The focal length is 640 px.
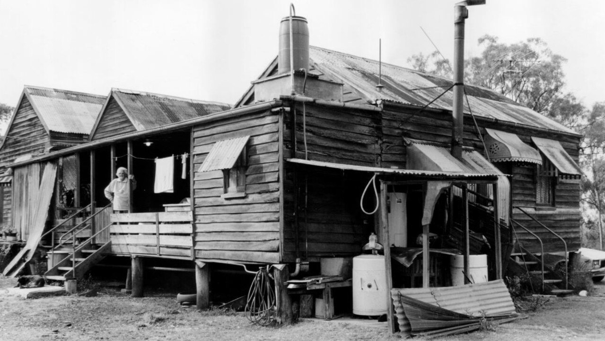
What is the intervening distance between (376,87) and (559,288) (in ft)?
22.3

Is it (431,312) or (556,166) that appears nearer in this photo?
(431,312)

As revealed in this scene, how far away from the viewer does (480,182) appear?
11.9 meters

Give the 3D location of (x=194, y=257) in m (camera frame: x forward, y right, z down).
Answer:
(14.23, -2.42, 1.95)

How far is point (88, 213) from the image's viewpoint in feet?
64.2

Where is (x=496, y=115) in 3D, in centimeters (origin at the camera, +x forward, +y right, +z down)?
(1847, 563, -160)

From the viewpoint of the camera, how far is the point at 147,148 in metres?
19.4

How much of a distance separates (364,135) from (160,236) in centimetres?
555

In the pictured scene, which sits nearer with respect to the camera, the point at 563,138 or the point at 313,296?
the point at 313,296

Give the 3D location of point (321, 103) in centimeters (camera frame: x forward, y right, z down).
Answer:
(1261, 38, -132)

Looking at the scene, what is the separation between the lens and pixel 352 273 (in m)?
12.2

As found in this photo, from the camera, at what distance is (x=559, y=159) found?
62.2 ft

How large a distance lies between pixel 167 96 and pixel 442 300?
18.1 m

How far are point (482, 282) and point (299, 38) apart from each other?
646 cm

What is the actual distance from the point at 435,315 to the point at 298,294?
2.91 m

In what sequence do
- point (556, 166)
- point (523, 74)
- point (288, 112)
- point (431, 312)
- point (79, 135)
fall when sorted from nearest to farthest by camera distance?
point (431, 312), point (288, 112), point (556, 166), point (79, 135), point (523, 74)

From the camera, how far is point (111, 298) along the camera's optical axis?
15.7 m

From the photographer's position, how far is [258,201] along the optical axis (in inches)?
492

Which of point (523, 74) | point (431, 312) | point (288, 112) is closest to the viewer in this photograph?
point (431, 312)

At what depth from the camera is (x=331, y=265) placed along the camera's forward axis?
12.5 metres

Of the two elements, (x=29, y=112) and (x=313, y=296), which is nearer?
(x=313, y=296)

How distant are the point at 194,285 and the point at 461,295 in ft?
28.3

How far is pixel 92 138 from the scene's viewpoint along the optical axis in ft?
83.2
